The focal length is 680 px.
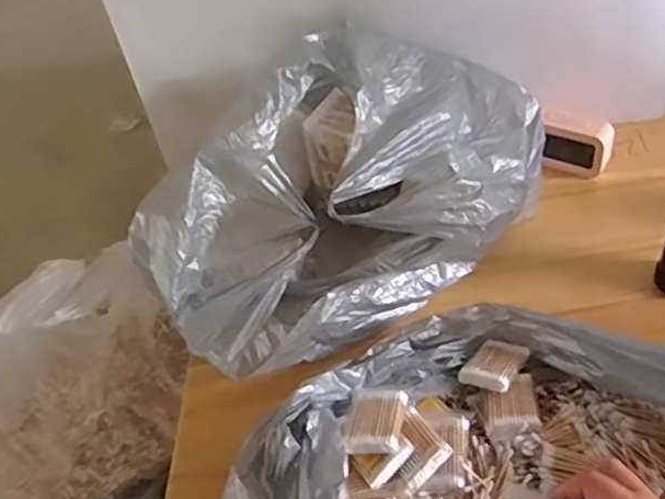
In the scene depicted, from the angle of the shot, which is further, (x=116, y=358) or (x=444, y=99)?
(x=116, y=358)

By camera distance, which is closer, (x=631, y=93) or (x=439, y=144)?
(x=439, y=144)

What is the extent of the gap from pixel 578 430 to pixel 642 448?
0.207ft

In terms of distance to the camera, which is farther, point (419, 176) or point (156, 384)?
point (156, 384)

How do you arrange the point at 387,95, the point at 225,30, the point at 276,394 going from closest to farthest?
the point at 276,394
the point at 387,95
the point at 225,30

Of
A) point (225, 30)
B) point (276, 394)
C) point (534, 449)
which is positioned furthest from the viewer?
point (225, 30)

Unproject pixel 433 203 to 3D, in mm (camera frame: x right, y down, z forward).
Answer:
(113, -51, 750)

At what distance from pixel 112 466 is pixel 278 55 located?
0.69m

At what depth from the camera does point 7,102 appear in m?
2.14

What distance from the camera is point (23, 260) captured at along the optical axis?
6.377 feet

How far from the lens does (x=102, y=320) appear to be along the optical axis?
3.677 feet

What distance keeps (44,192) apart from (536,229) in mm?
1562

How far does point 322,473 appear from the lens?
615 mm

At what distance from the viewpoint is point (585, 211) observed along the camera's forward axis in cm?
101.8

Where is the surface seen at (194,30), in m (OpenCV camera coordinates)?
(-0.201, -0.326, 1.051)

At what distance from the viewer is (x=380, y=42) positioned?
3.112ft

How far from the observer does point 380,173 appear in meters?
0.80

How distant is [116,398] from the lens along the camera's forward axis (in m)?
1.12

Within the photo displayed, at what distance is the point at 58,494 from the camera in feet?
3.61

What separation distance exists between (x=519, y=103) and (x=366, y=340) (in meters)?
0.39

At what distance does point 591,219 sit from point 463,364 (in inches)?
15.43

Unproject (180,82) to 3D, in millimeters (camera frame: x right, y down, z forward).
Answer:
(-231, -256, 1090)

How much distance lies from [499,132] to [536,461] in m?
0.43
